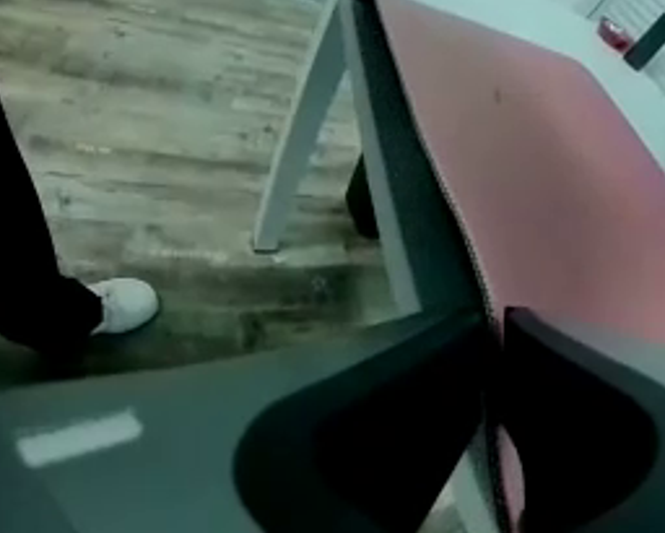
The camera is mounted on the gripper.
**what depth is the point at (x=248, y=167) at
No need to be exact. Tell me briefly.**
From where the picture was taken, the point at (x=248, y=167) is about 1.12 m away.

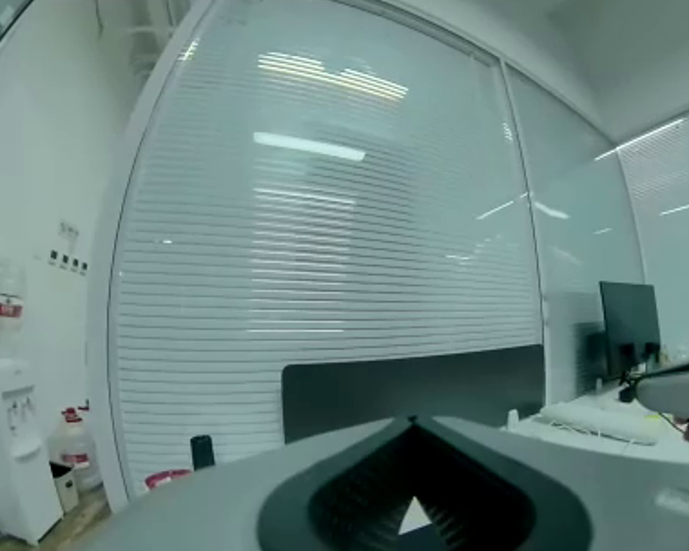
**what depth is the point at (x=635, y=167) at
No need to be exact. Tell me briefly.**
From where the picture was taken, the point at (x=635, y=167) is about 1.17 m away.

